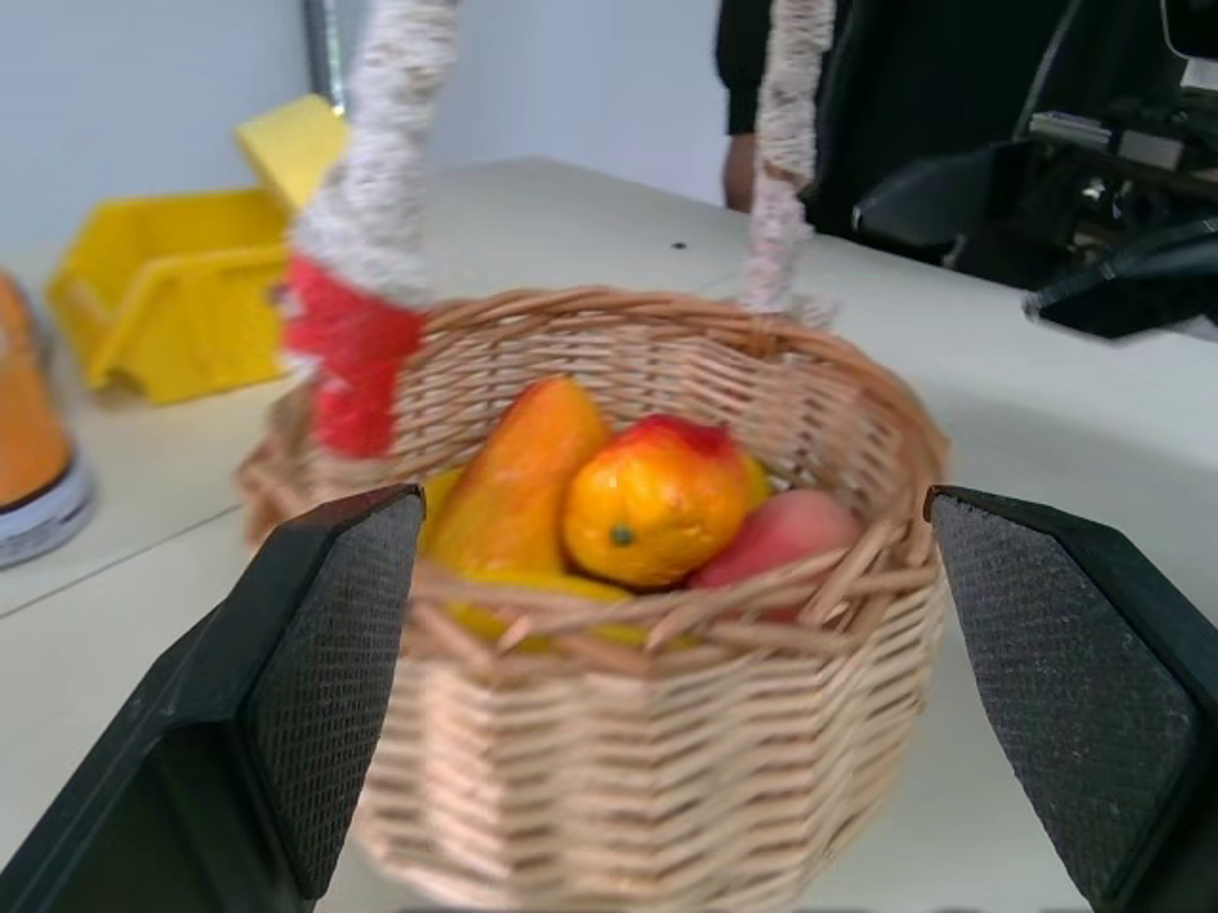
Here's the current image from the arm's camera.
Q1. How wide is the fruit at (657, 503), so I know how far to open the claw?
A: 6.1 centimetres
B: 3.4 centimetres
A1. A

